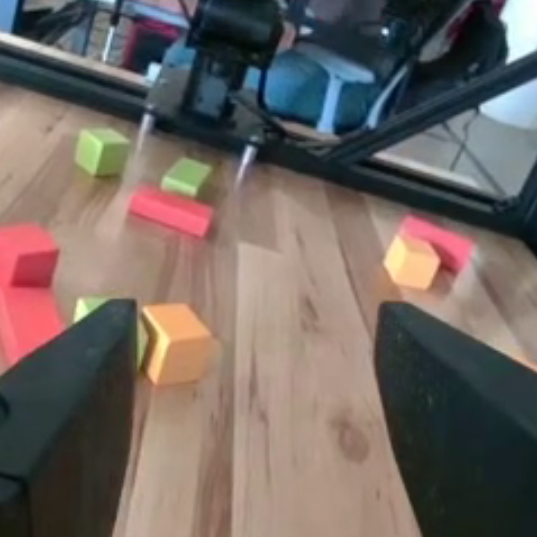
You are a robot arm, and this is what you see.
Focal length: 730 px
- the orange block at 180,338 est. width: 3.3 centimetres
- camera-to-orange block at 180,338 distance: 36.9 centimetres
- depth at the green block at 99,140: 58.0 centimetres
